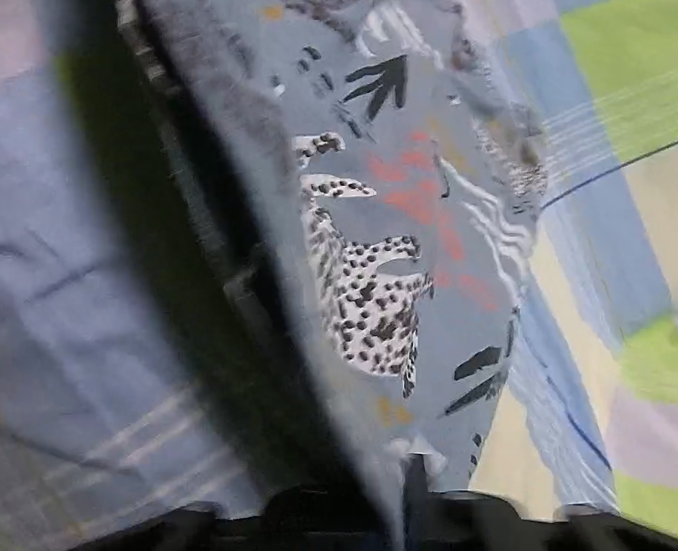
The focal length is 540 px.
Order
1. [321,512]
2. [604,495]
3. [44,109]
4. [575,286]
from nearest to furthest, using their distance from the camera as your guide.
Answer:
1. [321,512]
2. [44,109]
3. [604,495]
4. [575,286]

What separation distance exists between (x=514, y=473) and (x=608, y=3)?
1.684 ft

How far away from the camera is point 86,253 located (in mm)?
117

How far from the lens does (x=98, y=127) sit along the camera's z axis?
126mm

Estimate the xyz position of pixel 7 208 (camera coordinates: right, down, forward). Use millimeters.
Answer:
(-74, -17, 106)

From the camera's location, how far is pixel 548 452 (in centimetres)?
25.8

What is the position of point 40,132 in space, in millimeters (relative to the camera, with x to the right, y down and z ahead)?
(-72, -36, 116)

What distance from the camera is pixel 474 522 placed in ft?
0.286

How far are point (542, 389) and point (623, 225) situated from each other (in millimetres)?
357

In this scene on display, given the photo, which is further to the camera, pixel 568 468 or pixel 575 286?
pixel 575 286

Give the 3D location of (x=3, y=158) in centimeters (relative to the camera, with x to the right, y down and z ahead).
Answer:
(-7.8, -2.9, 10.8)

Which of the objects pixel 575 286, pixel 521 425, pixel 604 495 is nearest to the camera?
pixel 521 425

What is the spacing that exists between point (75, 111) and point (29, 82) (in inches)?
0.60

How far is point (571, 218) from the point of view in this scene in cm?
55.6

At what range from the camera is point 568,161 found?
1.798 feet

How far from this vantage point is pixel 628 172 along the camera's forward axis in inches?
21.38

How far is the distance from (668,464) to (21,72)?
1.608ft

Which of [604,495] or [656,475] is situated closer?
[604,495]

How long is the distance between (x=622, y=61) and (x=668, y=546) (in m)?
0.583

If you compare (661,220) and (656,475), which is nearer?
(656,475)

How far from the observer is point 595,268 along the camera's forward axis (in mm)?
559

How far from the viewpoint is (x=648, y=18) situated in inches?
19.06

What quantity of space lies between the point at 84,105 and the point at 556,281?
417 mm
